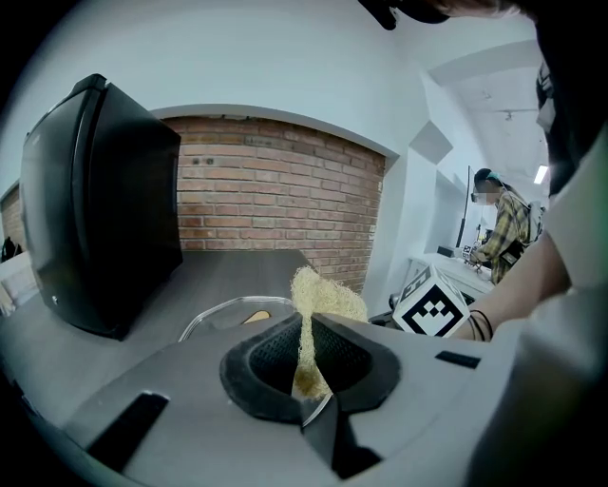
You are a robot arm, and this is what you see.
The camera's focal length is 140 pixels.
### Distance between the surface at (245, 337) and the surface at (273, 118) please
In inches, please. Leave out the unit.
31.5

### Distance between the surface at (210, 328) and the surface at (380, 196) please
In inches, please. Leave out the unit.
44.9

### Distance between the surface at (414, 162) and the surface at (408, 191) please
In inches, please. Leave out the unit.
8.6

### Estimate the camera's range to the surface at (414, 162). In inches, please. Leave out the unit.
28.9

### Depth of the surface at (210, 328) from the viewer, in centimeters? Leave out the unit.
24.4

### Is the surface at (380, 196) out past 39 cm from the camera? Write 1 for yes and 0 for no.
1

